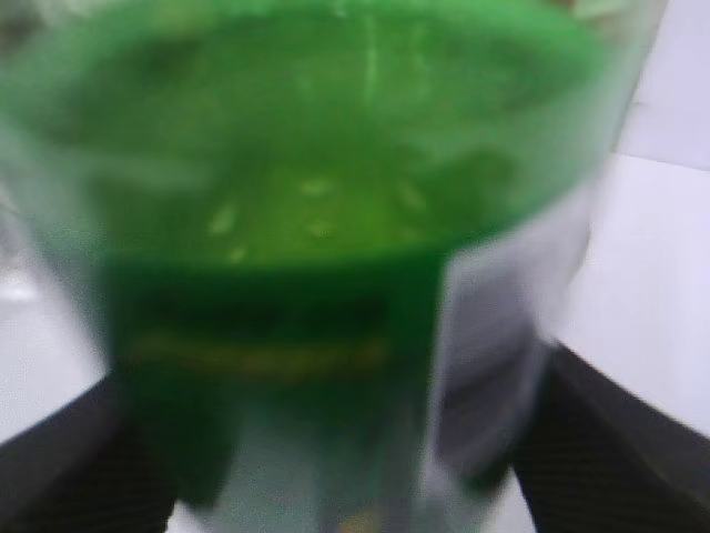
- Pick the farther one: point column 685, row 399 or point column 625, row 170.
[a] point column 685, row 399
[b] point column 625, row 170
- [b]
- What's the camera depth reading for point column 616, row 199?
[a] 12.3 cm
[b] 24.1 cm
- [b]
- Depth estimate for point column 628, row 354, please.
[a] 36.2 cm
[b] 17.8 cm
[c] 74.0 cm
- [b]
